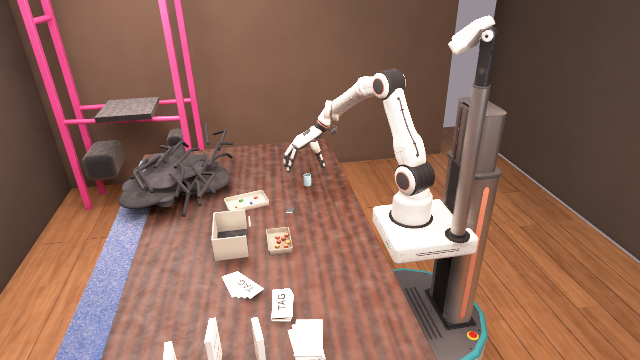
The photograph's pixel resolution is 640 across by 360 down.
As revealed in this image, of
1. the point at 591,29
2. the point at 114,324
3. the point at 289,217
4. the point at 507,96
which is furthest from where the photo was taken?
the point at 507,96

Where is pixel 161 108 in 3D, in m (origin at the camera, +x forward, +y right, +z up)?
(3.396, -1.251, 0.564)

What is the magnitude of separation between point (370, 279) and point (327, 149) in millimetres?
1092

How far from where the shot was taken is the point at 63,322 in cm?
228.3

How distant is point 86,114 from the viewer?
10.881ft

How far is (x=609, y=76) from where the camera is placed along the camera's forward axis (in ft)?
8.926

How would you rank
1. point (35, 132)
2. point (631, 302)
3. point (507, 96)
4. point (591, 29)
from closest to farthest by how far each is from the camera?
point (631, 302)
point (591, 29)
point (35, 132)
point (507, 96)

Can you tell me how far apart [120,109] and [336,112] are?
1.837 meters

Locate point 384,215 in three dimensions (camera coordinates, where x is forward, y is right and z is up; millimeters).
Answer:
(1701, 255, -140)

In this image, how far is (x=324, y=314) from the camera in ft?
4.397

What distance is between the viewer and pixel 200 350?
48.36 inches

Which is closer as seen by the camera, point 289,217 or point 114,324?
point 114,324

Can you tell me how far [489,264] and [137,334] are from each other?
207.9 centimetres

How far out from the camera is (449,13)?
344.6cm

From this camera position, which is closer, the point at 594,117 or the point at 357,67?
the point at 594,117

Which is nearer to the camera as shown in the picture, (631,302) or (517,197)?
(631,302)

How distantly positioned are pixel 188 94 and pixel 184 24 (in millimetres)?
570

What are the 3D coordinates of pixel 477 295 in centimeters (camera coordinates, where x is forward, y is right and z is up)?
(240.2, 87.9, -64.5)

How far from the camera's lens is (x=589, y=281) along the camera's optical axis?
248.5 cm

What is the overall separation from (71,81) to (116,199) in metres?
0.936

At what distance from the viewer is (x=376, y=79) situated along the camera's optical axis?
5.100 feet

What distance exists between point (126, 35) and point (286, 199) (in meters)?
2.040

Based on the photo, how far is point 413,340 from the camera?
1.246 metres
